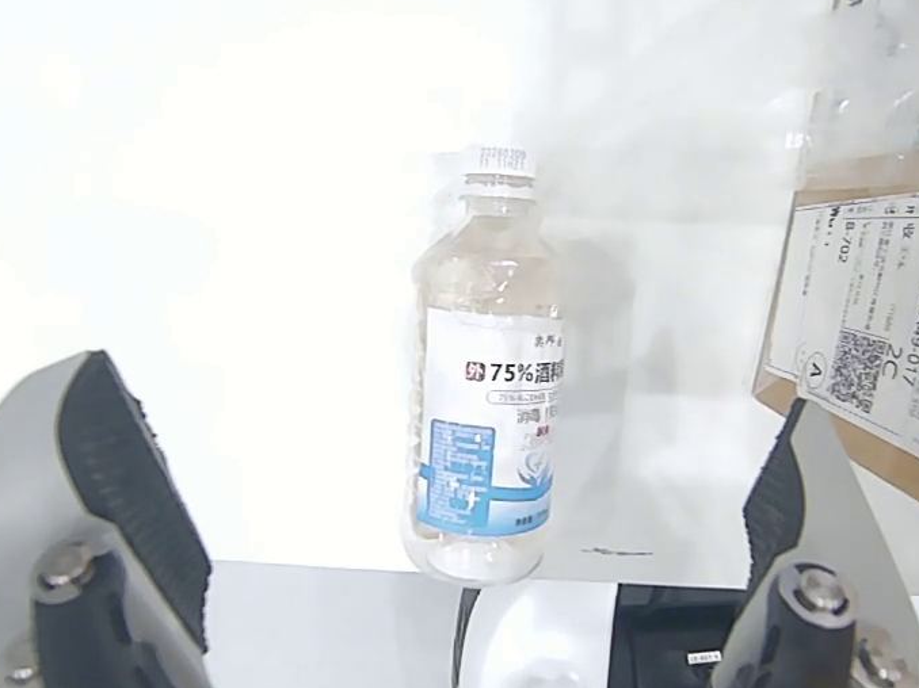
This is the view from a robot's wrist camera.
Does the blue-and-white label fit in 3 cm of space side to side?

No

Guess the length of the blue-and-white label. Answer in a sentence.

The estimated length of the blue-and-white label is 8.7 cm.

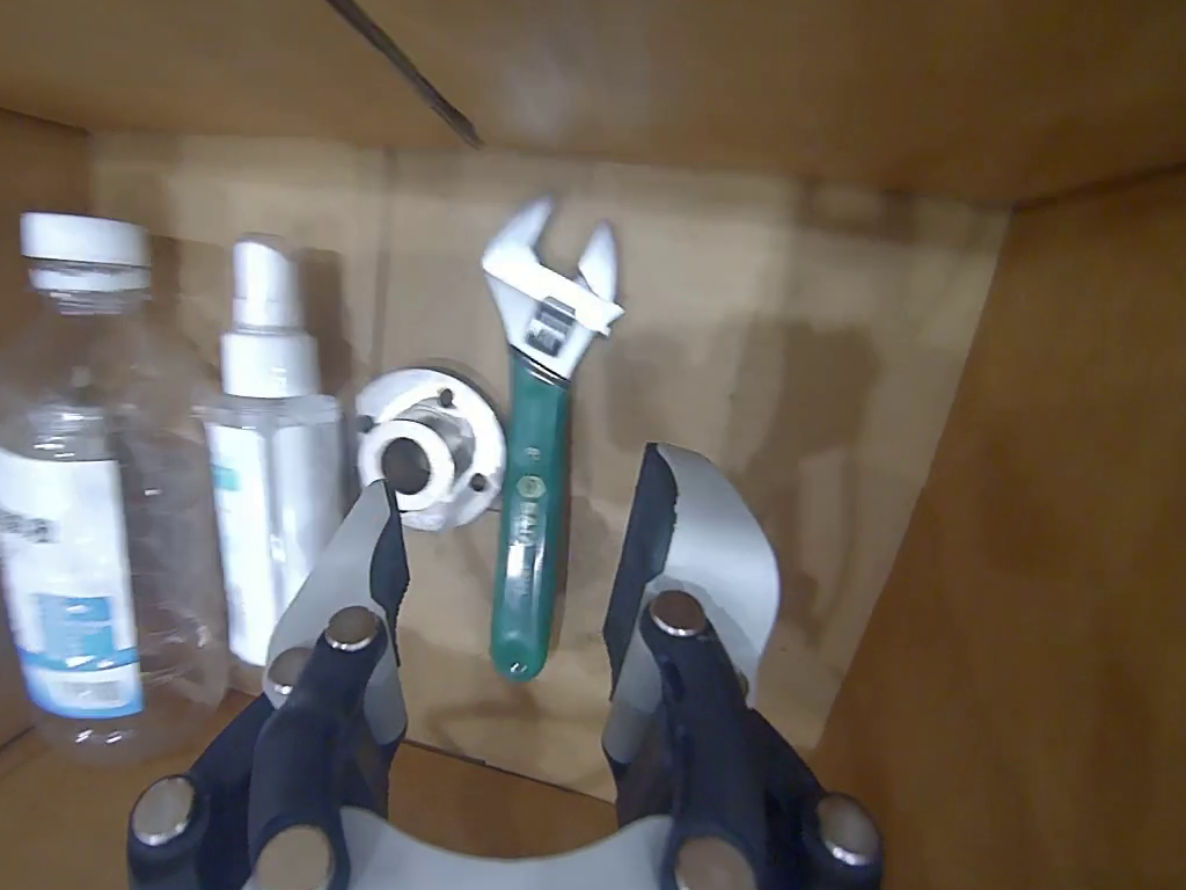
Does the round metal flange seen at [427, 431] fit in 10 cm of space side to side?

Yes

